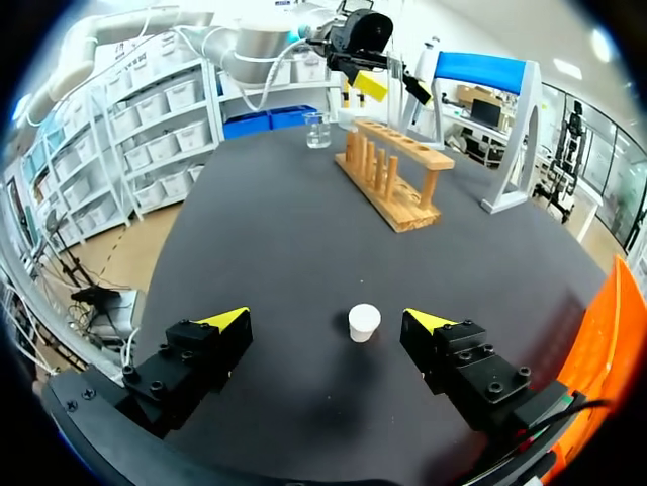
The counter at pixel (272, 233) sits 24.6 centimetres from the camera.
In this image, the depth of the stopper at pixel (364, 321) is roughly 12.9 centimetres.
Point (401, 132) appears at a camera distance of 45.0 centimetres.
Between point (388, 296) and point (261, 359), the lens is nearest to point (261, 359).
